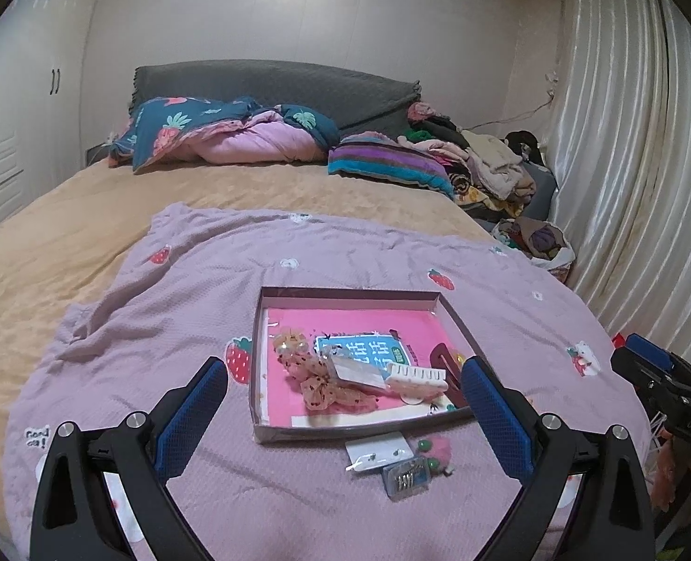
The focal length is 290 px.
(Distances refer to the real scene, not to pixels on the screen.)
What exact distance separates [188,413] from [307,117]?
1369 mm

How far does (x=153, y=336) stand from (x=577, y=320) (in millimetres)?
835

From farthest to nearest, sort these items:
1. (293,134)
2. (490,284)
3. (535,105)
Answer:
(535,105)
(293,134)
(490,284)

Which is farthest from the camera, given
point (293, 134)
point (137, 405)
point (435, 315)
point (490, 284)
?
point (293, 134)

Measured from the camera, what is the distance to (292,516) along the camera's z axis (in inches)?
7.52

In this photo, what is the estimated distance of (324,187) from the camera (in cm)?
101.3

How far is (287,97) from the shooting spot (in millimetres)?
1680

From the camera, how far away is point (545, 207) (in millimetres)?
1650

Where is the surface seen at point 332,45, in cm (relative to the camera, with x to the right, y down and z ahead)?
(-9.2, -175.9, 161.9)

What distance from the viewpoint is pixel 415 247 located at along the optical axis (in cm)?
69.4

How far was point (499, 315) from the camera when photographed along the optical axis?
0.503 m

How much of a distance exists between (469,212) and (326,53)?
156.0 centimetres

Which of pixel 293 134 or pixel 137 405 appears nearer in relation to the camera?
pixel 137 405

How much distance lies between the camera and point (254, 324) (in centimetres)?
34.3

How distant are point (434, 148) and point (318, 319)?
60.82 inches

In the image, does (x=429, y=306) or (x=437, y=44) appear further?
(x=437, y=44)

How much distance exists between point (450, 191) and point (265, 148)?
90.2cm

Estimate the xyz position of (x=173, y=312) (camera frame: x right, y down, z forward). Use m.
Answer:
(-0.242, 0.046, 0.354)

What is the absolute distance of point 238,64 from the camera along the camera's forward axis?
4.984 feet

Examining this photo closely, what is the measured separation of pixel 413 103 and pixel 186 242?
200.3 centimetres

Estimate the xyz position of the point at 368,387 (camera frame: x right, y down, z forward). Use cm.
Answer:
(2.7, 12.2, 31.3)

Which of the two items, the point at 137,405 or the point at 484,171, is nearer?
the point at 137,405

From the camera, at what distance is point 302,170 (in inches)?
46.68
